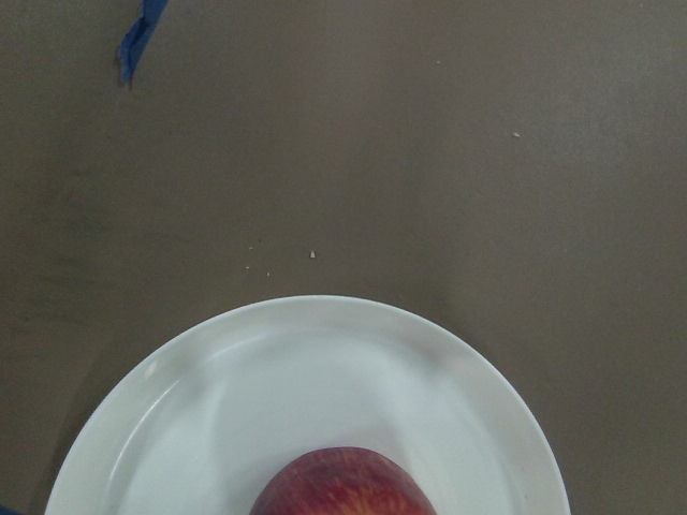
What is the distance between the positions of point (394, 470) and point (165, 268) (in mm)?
113

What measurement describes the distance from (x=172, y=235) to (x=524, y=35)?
0.576 ft

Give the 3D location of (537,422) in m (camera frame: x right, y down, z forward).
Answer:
(0.071, 0.060, 0.185)

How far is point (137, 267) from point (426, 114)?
0.441 feet

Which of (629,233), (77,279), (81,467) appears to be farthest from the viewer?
(629,233)

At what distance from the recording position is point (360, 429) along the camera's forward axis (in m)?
0.192

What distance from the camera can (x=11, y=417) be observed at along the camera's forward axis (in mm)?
185

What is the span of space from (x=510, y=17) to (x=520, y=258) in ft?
0.355

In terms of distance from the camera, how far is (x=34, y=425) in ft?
0.609

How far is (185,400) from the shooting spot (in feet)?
0.609

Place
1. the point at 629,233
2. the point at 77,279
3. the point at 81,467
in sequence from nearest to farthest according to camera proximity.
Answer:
the point at 81,467
the point at 77,279
the point at 629,233

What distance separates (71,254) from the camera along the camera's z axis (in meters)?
0.193

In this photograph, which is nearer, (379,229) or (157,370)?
(157,370)

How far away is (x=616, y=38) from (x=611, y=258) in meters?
0.102

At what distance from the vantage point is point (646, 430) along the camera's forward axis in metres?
0.209

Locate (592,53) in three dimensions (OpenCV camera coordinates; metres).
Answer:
(0.112, -0.094, 0.225)

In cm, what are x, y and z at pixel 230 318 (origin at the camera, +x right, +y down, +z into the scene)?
(-4.0, 2.1, 17.8)

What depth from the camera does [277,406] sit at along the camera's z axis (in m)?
0.190

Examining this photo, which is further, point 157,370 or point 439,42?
point 439,42

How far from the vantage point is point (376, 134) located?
0.211 meters

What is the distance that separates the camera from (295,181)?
8.07 inches

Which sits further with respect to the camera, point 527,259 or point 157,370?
point 527,259

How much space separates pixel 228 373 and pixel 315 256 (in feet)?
0.185
